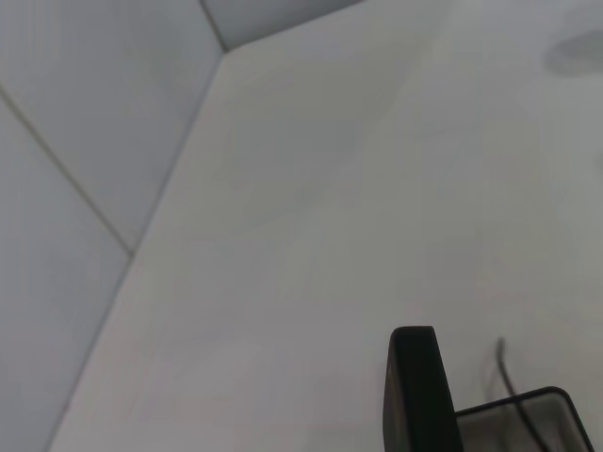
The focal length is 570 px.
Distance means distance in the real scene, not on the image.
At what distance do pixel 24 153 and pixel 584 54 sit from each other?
0.444 m

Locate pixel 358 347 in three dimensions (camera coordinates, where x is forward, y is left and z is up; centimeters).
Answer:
(35.0, -3.9, -7.2)

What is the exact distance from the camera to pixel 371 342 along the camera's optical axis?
349 millimetres

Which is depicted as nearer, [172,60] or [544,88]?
[544,88]

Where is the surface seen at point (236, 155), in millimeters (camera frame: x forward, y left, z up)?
(581, 60, 74)

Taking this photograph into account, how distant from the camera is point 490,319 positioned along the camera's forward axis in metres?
0.328

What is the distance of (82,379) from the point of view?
0.443 m

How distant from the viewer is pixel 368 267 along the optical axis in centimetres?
39.5

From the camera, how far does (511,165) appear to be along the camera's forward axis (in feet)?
1.351

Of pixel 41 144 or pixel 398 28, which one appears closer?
pixel 41 144

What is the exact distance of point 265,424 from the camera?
337 mm

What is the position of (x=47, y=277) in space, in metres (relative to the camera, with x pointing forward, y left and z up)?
(0.437, 0.187, -0.037)

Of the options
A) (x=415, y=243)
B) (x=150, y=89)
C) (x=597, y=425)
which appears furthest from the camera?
(x=150, y=89)

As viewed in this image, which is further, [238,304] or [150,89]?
[150,89]

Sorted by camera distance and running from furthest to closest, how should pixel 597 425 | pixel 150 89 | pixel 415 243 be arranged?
pixel 150 89
pixel 415 243
pixel 597 425

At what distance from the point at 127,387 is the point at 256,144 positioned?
10.87 inches

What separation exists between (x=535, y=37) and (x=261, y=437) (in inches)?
16.17

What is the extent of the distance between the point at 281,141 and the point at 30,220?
9.50 inches

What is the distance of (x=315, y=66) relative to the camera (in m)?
0.655

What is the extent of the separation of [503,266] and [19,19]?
39.7 centimetres

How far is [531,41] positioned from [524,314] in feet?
0.961

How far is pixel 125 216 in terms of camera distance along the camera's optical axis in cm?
53.4

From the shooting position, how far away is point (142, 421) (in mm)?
375
